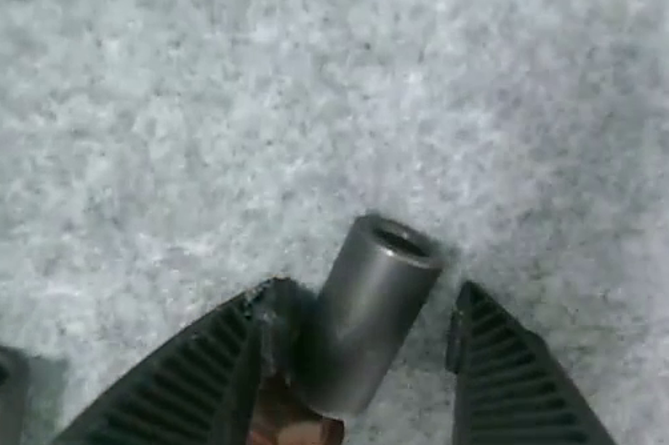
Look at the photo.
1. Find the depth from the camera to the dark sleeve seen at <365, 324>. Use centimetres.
10.5 cm.
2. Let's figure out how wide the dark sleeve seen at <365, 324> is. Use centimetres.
1.7 cm.
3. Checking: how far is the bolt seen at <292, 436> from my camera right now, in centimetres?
11.1 cm.
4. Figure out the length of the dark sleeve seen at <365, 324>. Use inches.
1.5 in.
